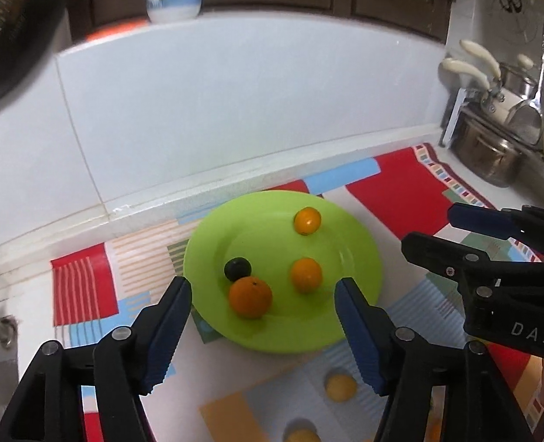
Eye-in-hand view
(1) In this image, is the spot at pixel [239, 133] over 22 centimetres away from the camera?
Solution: Yes
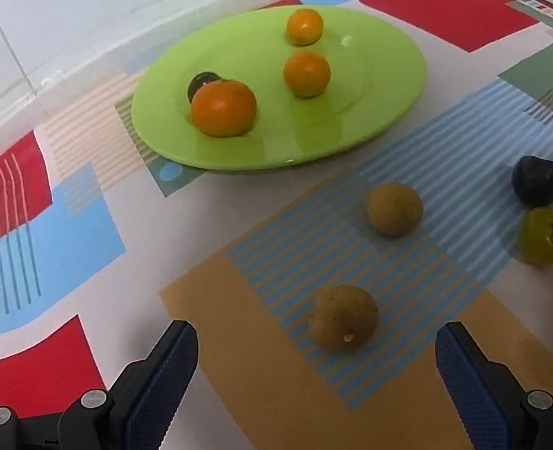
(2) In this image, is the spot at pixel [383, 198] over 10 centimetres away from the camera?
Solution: Yes
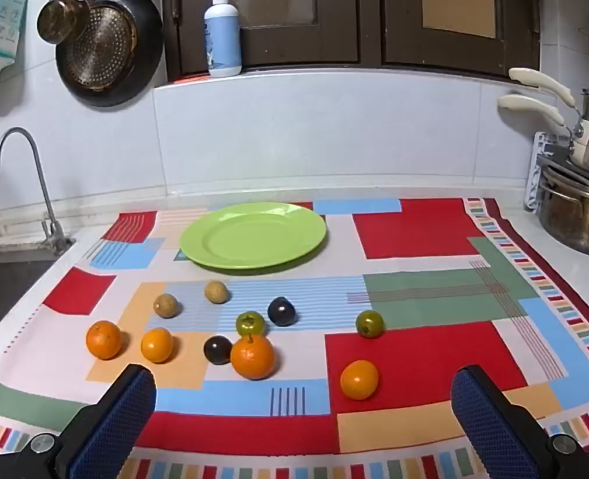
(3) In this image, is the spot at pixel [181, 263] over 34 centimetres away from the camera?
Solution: Yes
